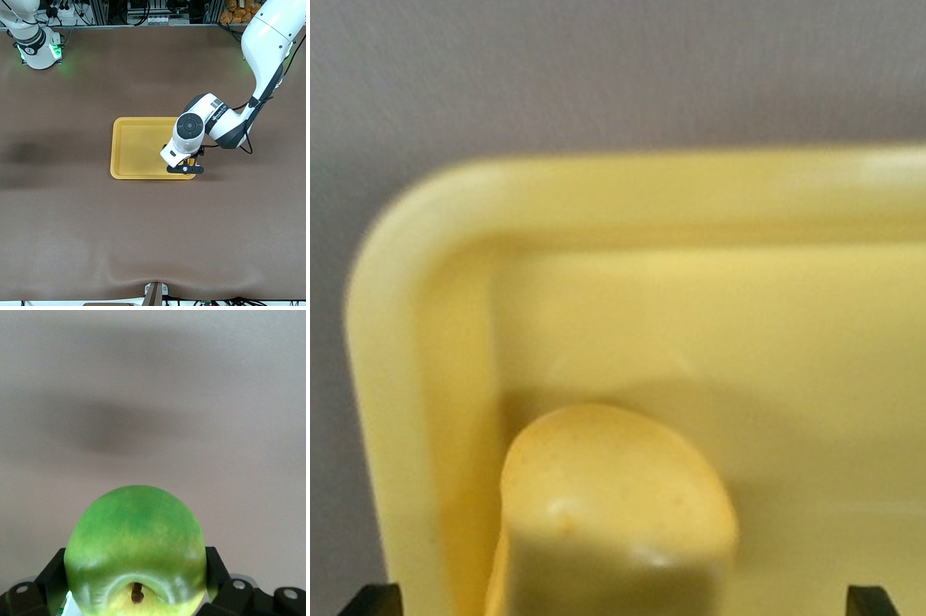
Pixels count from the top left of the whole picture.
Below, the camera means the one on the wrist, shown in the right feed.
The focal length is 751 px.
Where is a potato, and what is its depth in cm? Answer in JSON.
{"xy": [608, 615], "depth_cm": 18.4}
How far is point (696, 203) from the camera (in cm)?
16.2
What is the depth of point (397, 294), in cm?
17.2
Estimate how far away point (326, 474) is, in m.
0.200
